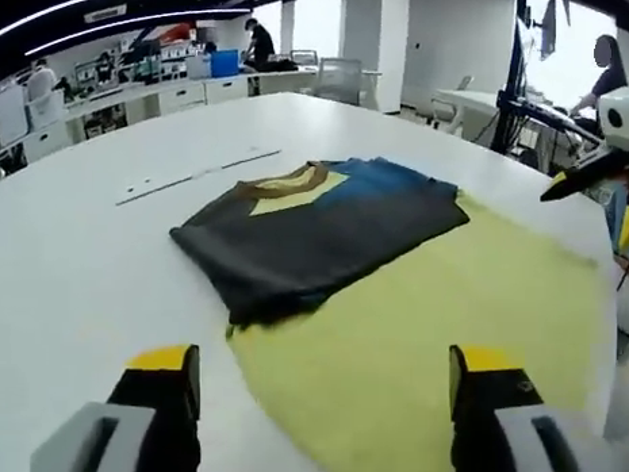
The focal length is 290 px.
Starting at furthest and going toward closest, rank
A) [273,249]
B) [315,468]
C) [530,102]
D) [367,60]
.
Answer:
[367,60]
[530,102]
[273,249]
[315,468]

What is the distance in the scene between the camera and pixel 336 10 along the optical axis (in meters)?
3.975

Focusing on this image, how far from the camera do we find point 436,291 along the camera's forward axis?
0.759 feet

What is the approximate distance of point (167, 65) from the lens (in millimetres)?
4154

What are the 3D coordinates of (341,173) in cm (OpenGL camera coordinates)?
(3.9, 8.9, -40.4)

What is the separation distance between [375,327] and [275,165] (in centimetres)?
31.7

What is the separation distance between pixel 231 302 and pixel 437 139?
587 millimetres

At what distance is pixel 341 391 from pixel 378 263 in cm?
12.7

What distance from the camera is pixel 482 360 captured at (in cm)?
9.2

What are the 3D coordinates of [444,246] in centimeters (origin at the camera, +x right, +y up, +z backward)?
(13.7, -1.2, -28.1)

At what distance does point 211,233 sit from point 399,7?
471.5cm

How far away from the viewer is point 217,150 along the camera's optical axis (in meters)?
0.494

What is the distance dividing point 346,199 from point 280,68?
2750 millimetres

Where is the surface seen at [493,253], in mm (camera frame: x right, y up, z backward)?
(197, -20, -272)

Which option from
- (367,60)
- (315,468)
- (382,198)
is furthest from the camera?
(367,60)

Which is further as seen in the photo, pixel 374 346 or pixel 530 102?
pixel 530 102

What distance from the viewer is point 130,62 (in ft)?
12.775

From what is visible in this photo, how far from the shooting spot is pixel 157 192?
36.7 cm

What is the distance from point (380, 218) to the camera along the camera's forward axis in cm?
31.1

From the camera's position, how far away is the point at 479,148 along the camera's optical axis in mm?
583

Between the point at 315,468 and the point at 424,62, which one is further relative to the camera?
the point at 424,62

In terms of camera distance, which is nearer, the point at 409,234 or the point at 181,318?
the point at 181,318

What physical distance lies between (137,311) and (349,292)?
183 mm
